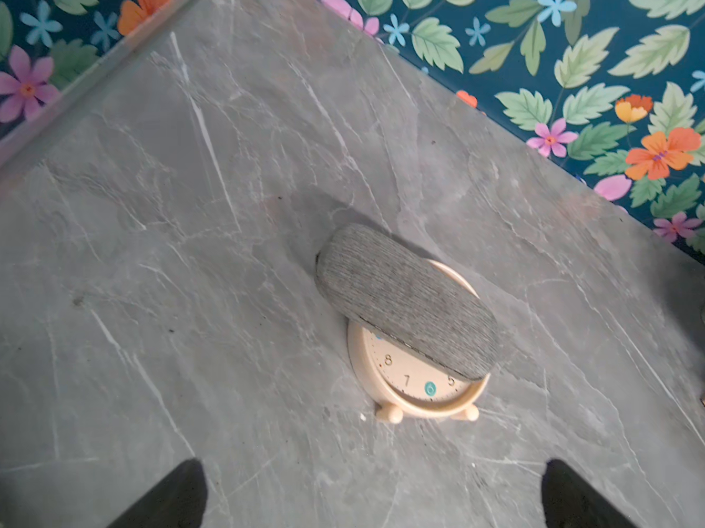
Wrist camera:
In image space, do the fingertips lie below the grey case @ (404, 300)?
Yes.
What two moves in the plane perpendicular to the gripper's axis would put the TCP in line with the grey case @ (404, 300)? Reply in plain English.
It's 17 millimetres to the right and 37 millimetres down.
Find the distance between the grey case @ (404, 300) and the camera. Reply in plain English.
About 247 millimetres from the camera.
